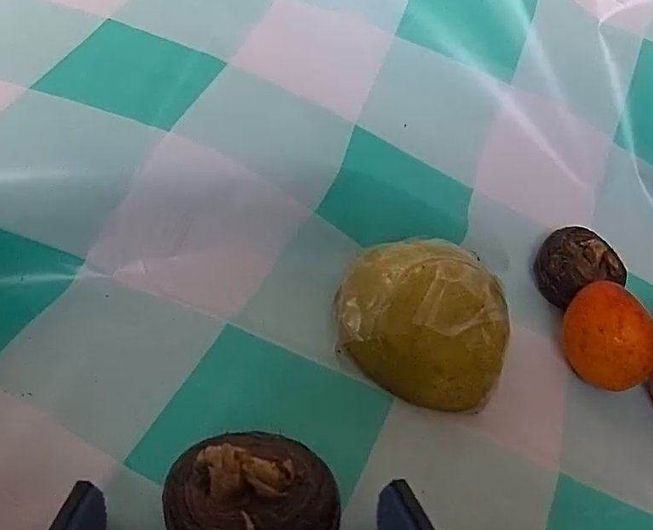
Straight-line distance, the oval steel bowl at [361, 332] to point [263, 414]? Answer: I can't see the oval steel bowl here.
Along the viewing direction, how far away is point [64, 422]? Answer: around 12.6 cm
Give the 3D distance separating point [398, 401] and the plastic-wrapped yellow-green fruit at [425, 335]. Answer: around 2.2 cm
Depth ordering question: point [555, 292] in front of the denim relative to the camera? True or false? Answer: I can't see the denim here.
